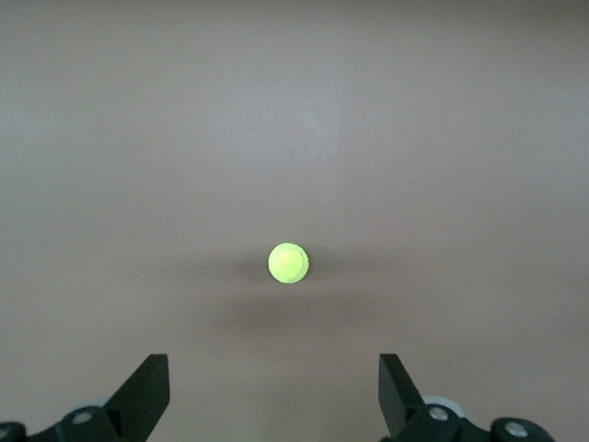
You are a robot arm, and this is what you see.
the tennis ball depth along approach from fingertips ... 40 cm
